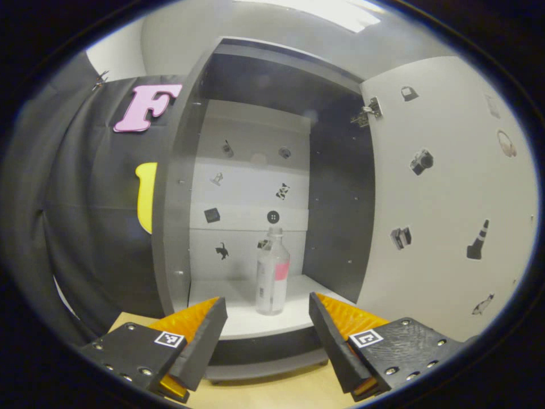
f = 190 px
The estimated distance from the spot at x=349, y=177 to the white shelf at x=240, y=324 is 44.1 centimeters.
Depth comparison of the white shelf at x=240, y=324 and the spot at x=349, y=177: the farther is the spot at x=349, y=177.
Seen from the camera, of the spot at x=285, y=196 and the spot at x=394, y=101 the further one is the spot at x=285, y=196.
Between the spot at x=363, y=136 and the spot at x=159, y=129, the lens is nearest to the spot at x=363, y=136.
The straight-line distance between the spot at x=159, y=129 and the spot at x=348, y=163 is 72.0 centimeters.
